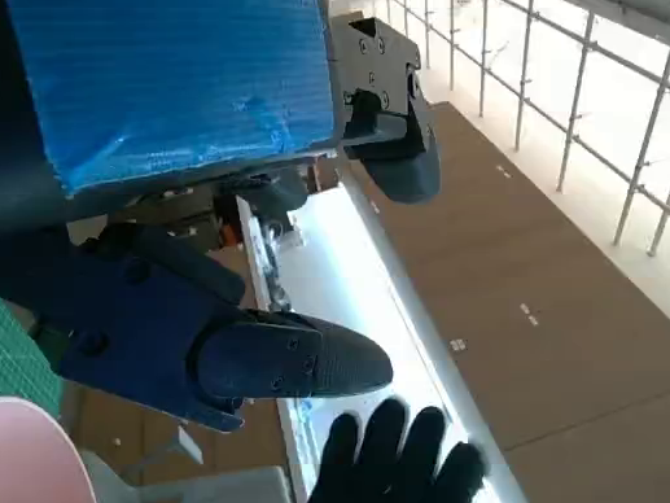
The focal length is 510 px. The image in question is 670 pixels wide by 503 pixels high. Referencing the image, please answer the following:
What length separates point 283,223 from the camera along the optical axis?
341.1 cm

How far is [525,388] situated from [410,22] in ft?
12.653

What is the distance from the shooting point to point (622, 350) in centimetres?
209.8

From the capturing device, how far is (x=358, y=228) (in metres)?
3.330

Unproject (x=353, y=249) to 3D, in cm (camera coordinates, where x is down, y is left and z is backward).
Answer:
(-1.3, -11.5, -320.0)

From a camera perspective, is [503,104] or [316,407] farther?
[503,104]

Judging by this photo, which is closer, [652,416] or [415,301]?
[652,416]

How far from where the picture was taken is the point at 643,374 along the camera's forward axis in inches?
79.06

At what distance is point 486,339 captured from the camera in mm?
2237

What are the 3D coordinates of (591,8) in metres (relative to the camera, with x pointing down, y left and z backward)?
(-1.402, -1.481, -2.853)

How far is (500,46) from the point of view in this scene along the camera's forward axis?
149.06 inches

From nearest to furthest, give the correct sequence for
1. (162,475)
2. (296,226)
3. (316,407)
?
(162,475), (316,407), (296,226)

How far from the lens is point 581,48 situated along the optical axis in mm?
3059

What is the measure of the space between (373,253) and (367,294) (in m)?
0.244

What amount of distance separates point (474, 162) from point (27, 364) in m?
2.998

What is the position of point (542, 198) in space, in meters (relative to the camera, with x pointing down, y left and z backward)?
(-0.298, -1.178, -2.855)

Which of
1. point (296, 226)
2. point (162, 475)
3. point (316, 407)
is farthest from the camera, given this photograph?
point (296, 226)

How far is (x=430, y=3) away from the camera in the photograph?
445.0 cm

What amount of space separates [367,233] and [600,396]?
1535 mm

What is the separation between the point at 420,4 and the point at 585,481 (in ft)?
13.549

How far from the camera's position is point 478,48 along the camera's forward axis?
4012 mm

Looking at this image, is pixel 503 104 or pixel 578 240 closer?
pixel 578 240

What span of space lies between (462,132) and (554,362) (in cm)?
185.9
